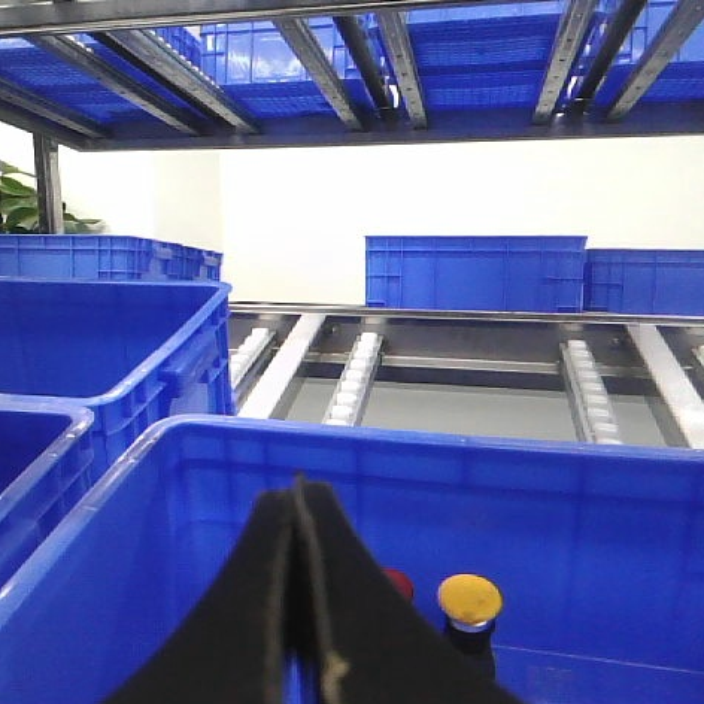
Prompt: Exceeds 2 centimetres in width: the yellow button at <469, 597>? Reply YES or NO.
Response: YES.

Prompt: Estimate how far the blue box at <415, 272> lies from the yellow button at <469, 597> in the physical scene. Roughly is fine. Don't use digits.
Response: One hundred nine centimetres.

